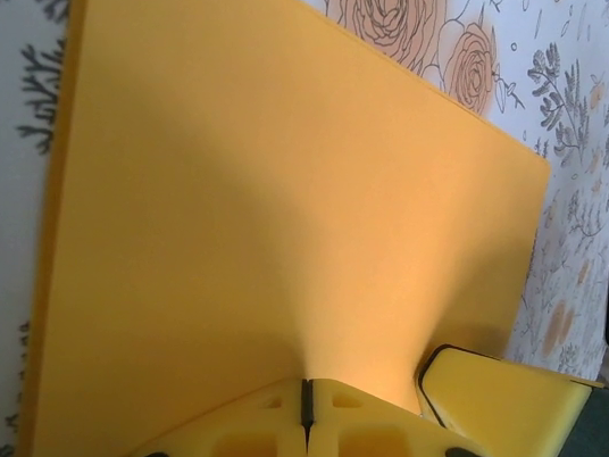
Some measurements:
Query: Of the point at <594, 65> and the point at <233, 360>, which one is farther from the camera?
Result: the point at <594, 65>
Query: Of the point at <210, 213> and the point at <511, 326>, which one is farther from the camera?
Result: the point at <511, 326>
Query: Of the point at <340, 172> and the point at <593, 130>, which one is farther from the camera?
Result: the point at <593, 130>
Query: please estimate depth for the point at <381, 194>
Result: 9.9 centimetres
